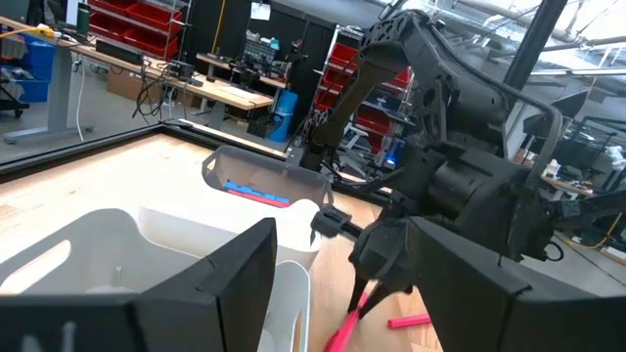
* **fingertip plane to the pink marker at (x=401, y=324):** 8.0 inches
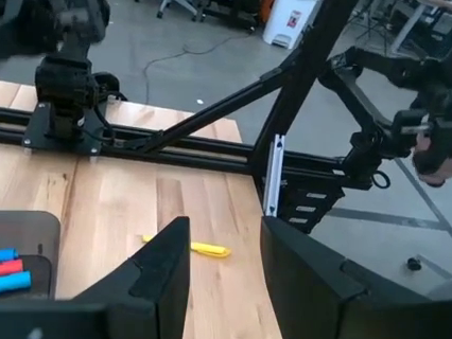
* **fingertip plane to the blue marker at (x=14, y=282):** 9.1 inches
